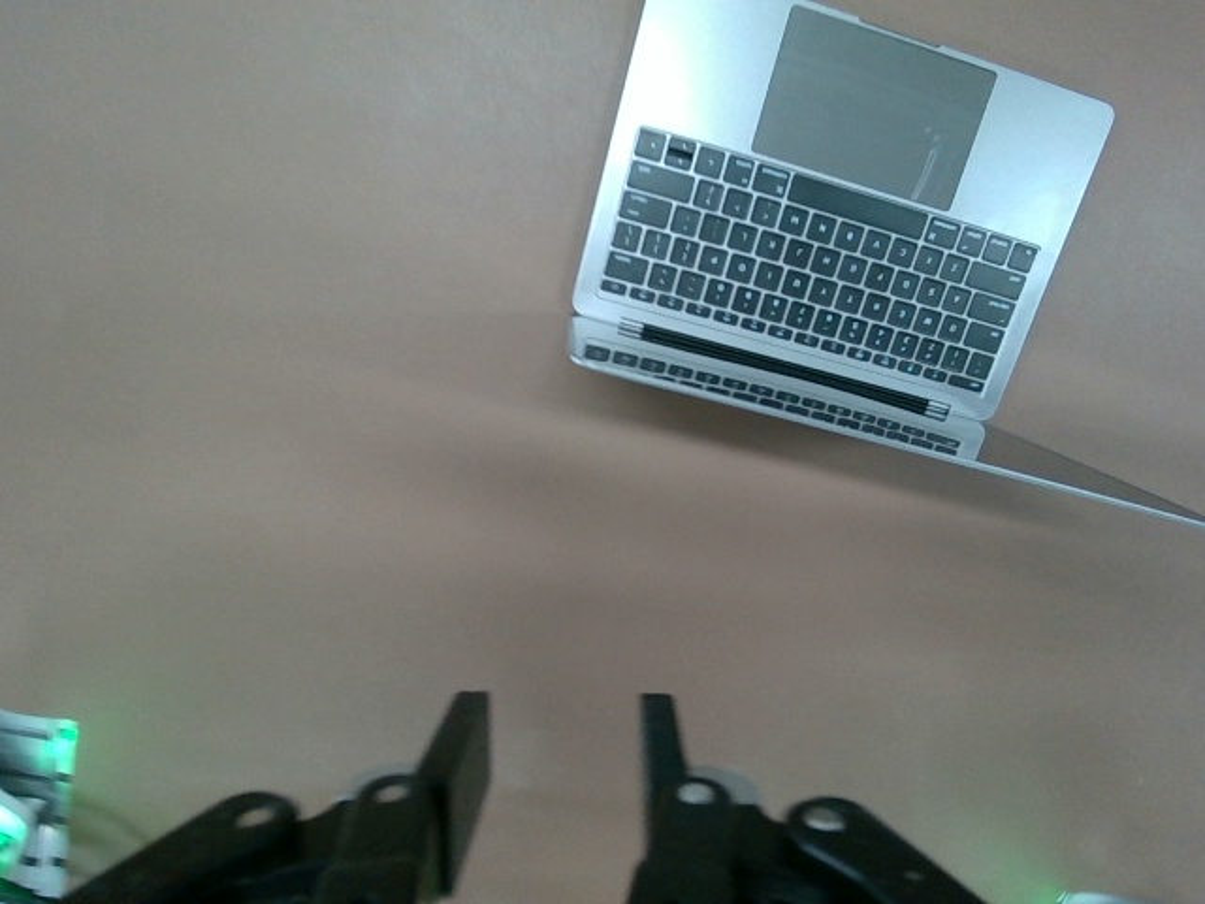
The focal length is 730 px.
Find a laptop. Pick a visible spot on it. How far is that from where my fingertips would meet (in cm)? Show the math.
Where the fingertips would meet: pixel (562, 736), depth: about 16.4 cm
Laptop: pixel (838, 202), depth: about 45.7 cm
Forward = object depth - fingertip depth = 45.7 - 16.4 = 29.3 cm
Right of the fingertips: about 15.5 cm
Down from the fingertips: about -22.4 cm
Straight-line distance = sqrt(forward^2 + right^2 + down^2) = sqrt(29.3^2 + 15.5^2 + (-22.4)^2) = 40.0 cm
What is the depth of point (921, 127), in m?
0.449
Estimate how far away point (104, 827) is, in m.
0.560
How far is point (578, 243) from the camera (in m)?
0.460
